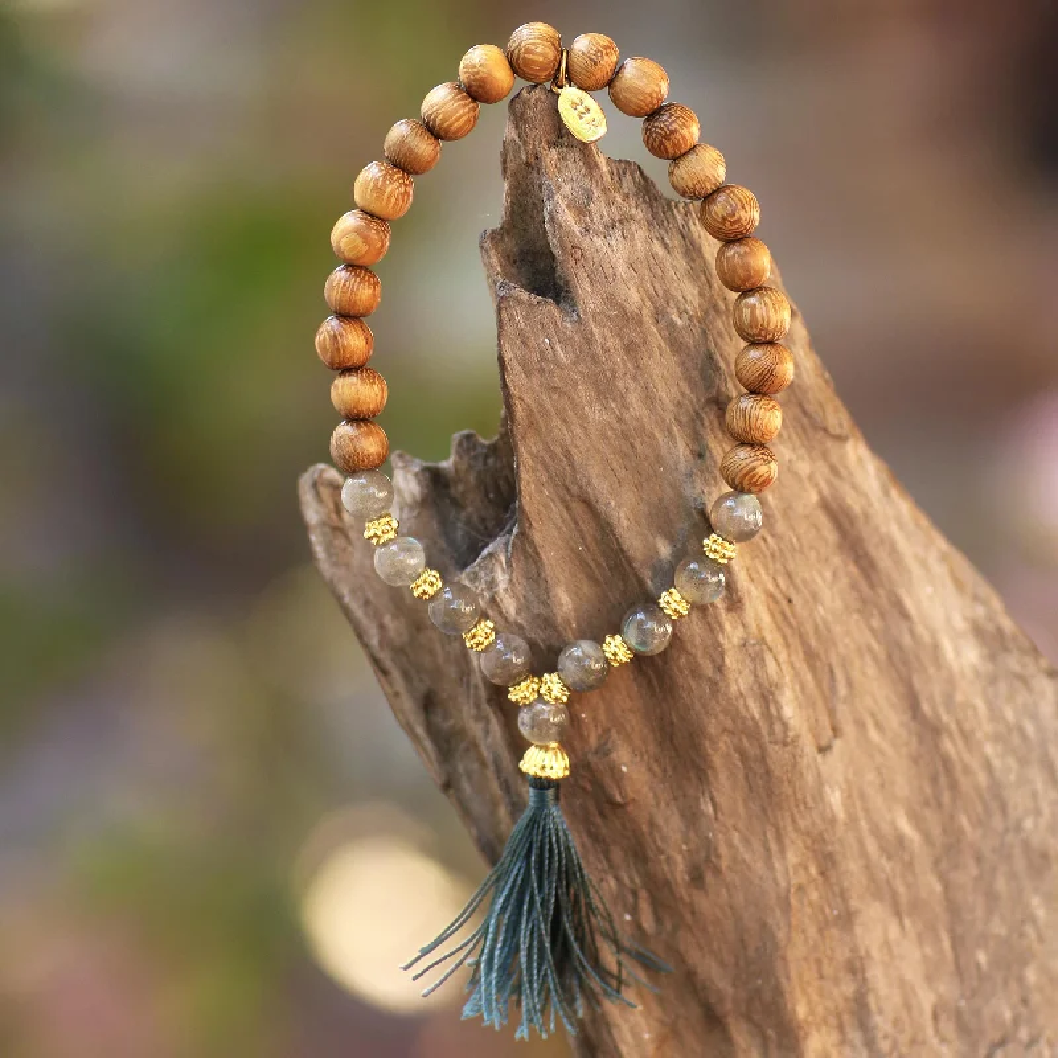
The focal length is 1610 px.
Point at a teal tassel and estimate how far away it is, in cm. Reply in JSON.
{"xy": [540, 933], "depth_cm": 15.4}
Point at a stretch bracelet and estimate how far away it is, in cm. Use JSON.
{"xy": [538, 856], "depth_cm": 15.4}
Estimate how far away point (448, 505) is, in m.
0.164
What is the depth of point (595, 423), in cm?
15.2
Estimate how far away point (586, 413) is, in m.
0.152
